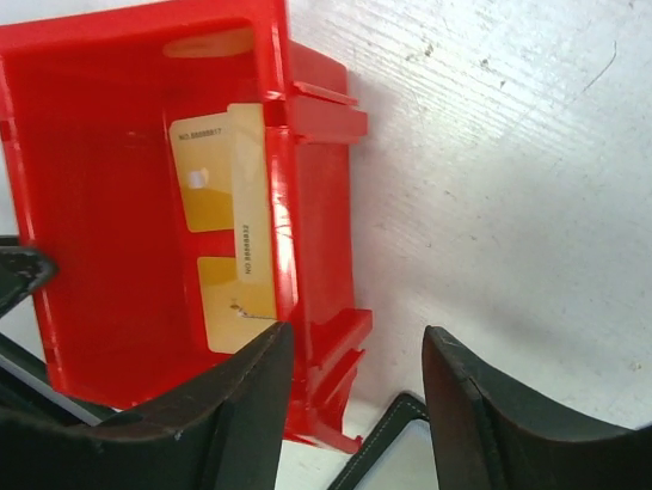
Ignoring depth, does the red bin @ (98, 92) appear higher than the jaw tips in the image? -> yes
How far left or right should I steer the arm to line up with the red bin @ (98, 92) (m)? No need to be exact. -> 0.11 m left
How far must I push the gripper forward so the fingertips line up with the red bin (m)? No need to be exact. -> 0.10 m
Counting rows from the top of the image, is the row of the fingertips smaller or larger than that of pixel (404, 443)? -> smaller
